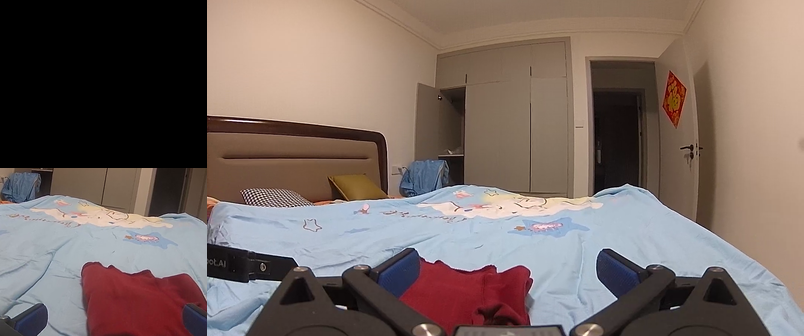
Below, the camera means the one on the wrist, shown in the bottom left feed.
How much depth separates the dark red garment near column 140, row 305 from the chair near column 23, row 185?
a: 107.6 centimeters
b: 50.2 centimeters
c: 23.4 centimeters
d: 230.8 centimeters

d

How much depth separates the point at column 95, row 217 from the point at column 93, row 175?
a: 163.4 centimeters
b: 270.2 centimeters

a

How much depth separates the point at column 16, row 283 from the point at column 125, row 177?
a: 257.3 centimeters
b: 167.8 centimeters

a

